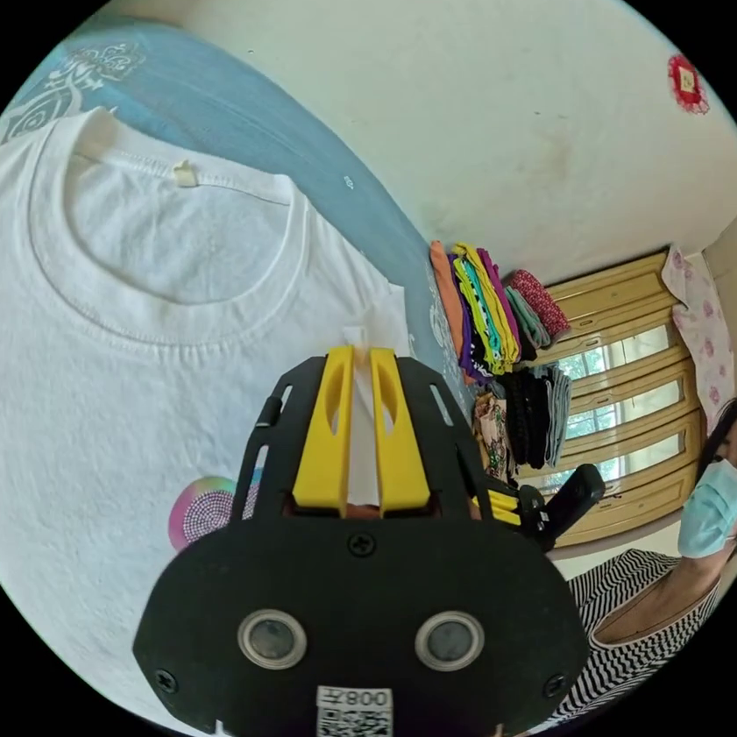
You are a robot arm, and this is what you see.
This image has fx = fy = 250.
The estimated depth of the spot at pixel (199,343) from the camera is 12.7 centimetres.
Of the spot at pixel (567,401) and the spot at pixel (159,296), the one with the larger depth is the spot at pixel (567,401).
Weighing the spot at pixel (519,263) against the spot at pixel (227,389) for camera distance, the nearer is the spot at pixel (227,389).
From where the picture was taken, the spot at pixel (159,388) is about 10.4 centimetres away.
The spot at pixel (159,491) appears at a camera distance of 9.2 centimetres.
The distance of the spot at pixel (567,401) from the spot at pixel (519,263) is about 73.2 centimetres.
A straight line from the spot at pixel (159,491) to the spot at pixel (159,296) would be 10.7 centimetres long.
